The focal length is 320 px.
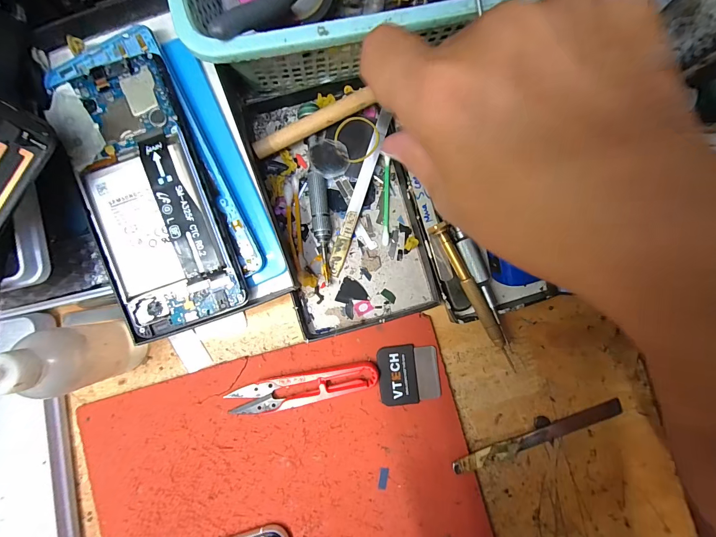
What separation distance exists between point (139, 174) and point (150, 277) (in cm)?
6.1

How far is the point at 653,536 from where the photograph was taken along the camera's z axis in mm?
225

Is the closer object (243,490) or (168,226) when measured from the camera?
(168,226)

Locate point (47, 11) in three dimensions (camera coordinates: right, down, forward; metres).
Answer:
(-0.189, -0.157, 0.196)

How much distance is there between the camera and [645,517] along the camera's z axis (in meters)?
0.226

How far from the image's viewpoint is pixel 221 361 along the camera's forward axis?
234mm

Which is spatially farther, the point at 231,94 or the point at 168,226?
the point at 231,94

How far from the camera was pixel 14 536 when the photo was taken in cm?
24.7

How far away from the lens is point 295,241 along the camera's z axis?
233mm

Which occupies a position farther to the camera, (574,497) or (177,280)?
(574,497)

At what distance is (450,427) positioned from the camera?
224 mm

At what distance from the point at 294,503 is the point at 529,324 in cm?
20.8

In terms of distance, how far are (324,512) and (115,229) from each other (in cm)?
22.5

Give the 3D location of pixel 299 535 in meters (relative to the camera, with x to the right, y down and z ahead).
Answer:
(-0.039, 0.181, 0.218)

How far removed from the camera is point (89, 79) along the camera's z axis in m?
0.183

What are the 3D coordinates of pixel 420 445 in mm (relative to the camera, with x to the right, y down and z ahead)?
(44, 123, 224)

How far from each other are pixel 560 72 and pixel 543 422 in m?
0.228

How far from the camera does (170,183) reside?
0.612ft

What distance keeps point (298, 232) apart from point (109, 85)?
13.6 cm

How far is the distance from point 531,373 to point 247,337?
0.684 feet

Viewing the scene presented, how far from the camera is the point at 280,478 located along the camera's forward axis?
0.726 ft
